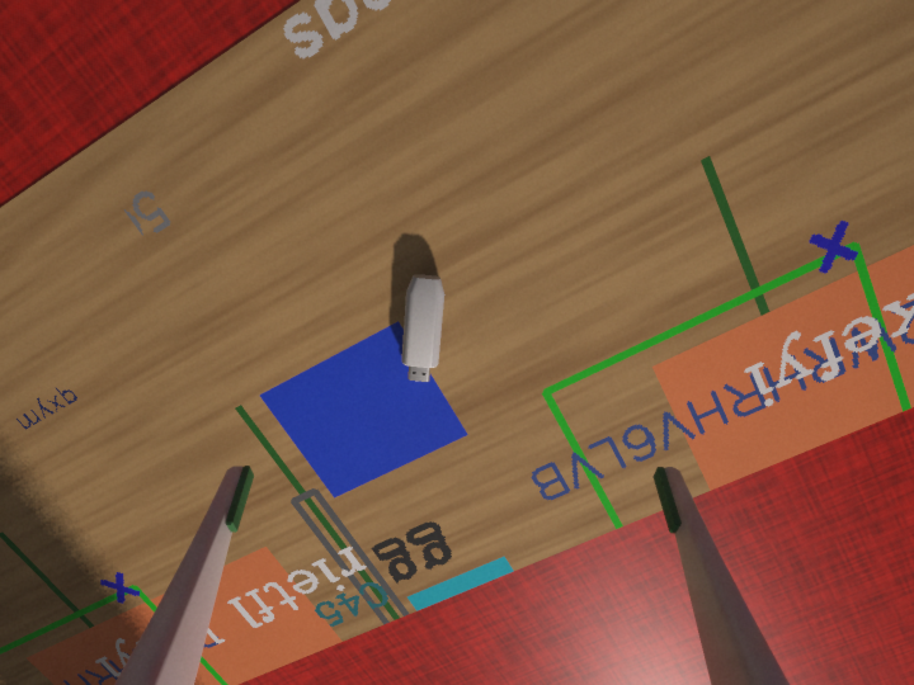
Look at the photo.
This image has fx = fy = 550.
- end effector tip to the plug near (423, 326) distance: 82 millimetres
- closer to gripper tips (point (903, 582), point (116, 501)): point (116, 501)
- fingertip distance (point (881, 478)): 201 millimetres
